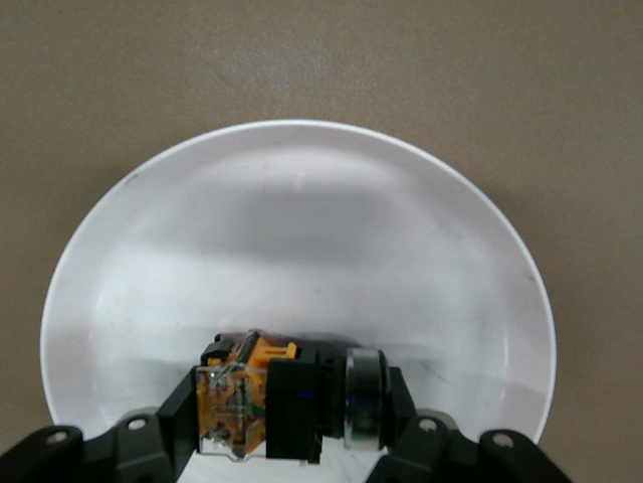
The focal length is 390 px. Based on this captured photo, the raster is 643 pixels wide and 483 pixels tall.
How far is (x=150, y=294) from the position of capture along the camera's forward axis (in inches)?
5.94

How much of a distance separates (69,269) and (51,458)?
0.06 metres

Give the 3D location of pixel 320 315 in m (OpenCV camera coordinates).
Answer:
(-0.001, 0.028, 0.153)

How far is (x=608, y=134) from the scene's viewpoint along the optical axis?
0.451 ft

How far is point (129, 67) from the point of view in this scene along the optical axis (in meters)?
0.14

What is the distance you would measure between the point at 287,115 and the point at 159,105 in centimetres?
4.6

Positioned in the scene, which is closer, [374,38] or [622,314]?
[374,38]

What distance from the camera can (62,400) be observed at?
0.474 ft

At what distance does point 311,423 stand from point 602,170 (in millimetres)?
137

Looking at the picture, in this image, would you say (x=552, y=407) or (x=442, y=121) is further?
(x=552, y=407)

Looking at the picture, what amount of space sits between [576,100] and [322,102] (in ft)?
0.29

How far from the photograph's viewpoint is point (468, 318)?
0.495ft

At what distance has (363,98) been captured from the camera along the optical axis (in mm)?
136

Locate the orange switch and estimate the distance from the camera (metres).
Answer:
(285,398), 0.128 metres

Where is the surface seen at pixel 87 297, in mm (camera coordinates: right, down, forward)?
(-88, 20, 143)

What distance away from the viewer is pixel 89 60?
134 millimetres

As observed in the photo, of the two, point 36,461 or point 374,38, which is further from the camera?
point 374,38

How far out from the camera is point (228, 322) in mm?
154
